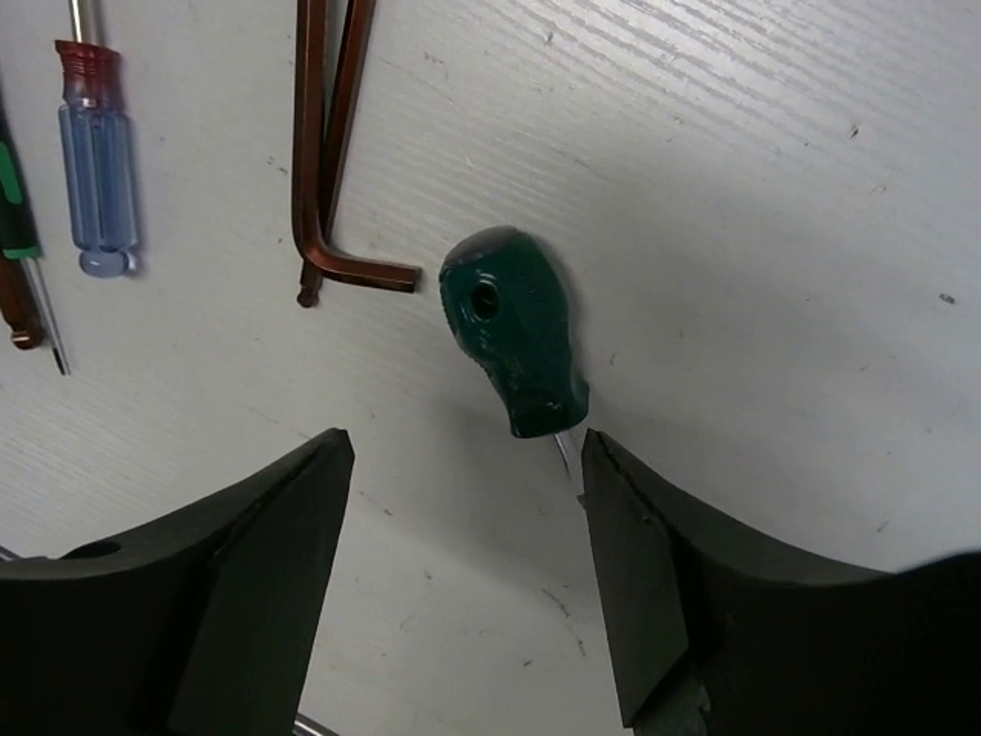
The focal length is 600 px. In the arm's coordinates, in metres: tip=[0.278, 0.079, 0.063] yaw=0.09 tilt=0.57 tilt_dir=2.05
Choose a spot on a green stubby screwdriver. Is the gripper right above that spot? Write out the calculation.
Green stubby screwdriver: at (501, 292)
Going straight down, the gripper lands at: (493, 399)
Gap right in the picture ≈ 0.004 m
Gap up in the picture ≈ 0.034 m
Picture right, in the arm's axes = (cos(yaw), sin(yaw)) = (cos(0.09), sin(0.09)) = (0.996, 0.090)
Picture up, in the arm's axes = (-sin(yaw), cos(yaw)) = (-0.090, 0.996)
Move = gap right × picture right + gap up × picture up = 0.004 × (0.996, 0.090) + 0.034 × (-0.090, 0.996) = (0.001, 0.034) m
Goal = tip + move = (0.278, 0.079) + (0.001, 0.034) = (0.279, 0.113) m
Length of the move = √(0.001² + 0.034²) = 0.034 m
Lined up (within 0.02 m)? 0.034 ≥ 0.02, so no
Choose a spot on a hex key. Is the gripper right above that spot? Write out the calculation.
Hex key: at (318, 161)
Going straight down, the gripper lands at: (493, 399)
Gap right in the picture ≈ -0.057 m
Gap up in the picture ≈ 0.064 m
Picture right, in the arm's axes = (cos(yaw), sin(yaw)) = (cos(0.09), sin(0.09)) = (0.996, 0.090)
Picture up, in the arm's axes = (-sin(yaw), cos(yaw)) = (-0.090, 0.996)
Move = gap right × picture right + gap up × picture up = -0.057 × (0.996, 0.090) + 0.064 × (-0.090, 0.996) = (-0.063, 0.059) m
Goal = tip + move = (0.278, 0.079) + (-0.063, 0.059) = (0.215, 0.138) m
Length of the move = √((-0.063)² + 0.059²) = 0.086 m
Lined up (within 0.02 m)? 0.086 ≥ 0.02, so no
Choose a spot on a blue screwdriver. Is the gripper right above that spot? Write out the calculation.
Blue screwdriver: at (94, 121)
Going straight down, the gripper lands at: (493, 399)
Gap right in the picture ≈ -0.134 m
Gap up in the picture ≈ 0.075 m
Picture right, in the arm's axes = (cos(yaw), sin(yaw)) = (cos(0.09), sin(0.09)) = (0.996, 0.090)
Picture up, in the arm's axes = (-sin(yaw), cos(yaw)) = (-0.090, 0.996)
Move = gap right × picture right + gap up × picture up = -0.134 × (0.996, 0.090) + 0.075 × (-0.090, 0.996) = (-0.140, 0.063) m
Goal = tip + move = (0.278, 0.079) + (-0.140, 0.063) = (0.138, 0.142) m
Length of the move = √((-0.140)² + 0.063²) = 0.154 m
Lined up (within 0.02 m)? 0.154 ≥ 0.02, so no
